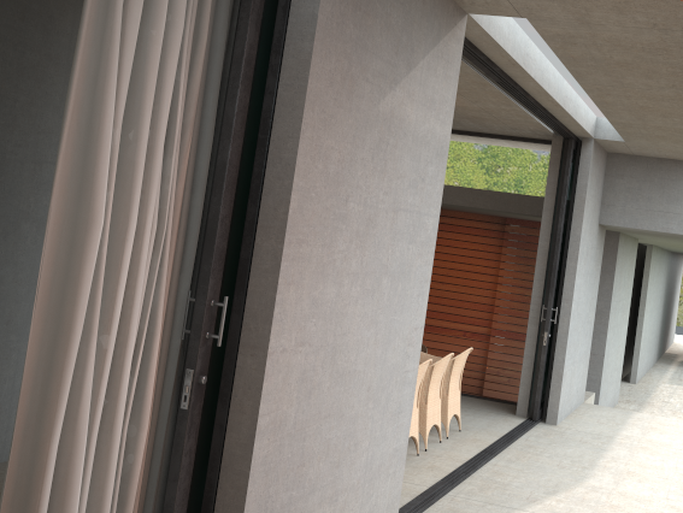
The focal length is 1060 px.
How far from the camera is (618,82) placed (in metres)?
7.85

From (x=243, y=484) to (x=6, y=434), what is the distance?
103 inches

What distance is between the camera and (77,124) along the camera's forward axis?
12.0ft

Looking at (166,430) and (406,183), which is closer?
(166,430)

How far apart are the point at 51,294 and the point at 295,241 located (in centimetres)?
103

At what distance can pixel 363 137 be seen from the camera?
192 inches

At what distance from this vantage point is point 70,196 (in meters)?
3.66

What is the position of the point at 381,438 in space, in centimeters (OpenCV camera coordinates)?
(22, 97, 579)

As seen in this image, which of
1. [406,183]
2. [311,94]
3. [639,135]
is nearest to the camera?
[311,94]

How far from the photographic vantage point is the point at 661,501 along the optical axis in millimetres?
8871

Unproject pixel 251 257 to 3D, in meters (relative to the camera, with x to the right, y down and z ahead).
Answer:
(-0.35, 0.00, 4.28)

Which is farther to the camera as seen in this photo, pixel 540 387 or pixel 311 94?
pixel 540 387

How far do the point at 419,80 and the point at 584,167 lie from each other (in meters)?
6.81

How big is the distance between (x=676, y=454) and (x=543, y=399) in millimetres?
1734

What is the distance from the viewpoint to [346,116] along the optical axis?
4.63m

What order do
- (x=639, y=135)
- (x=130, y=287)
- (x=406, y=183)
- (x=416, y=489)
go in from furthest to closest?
(x=639, y=135) > (x=416, y=489) > (x=406, y=183) > (x=130, y=287)

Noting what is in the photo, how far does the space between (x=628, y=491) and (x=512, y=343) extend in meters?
7.59

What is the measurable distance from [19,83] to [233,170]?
2.32m

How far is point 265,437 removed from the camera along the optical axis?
14.2 ft

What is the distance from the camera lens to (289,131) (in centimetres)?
422

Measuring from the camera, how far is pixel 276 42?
168 inches

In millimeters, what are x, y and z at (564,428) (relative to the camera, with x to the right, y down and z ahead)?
(2485, 1909, 11907)
